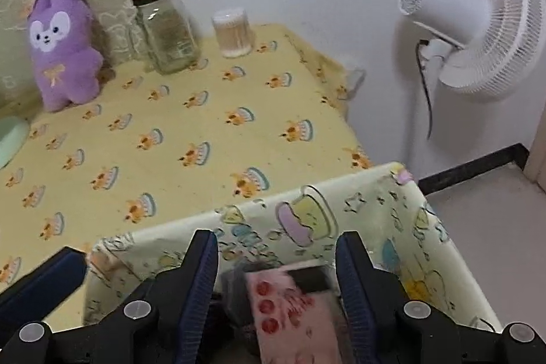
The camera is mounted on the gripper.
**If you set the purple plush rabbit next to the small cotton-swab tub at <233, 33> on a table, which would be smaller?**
The small cotton-swab tub

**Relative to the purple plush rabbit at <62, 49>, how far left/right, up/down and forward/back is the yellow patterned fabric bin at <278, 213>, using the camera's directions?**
Right 14.0 inches / down 8.0 inches / back 11.7 inches

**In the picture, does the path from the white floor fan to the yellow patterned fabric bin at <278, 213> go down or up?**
Down

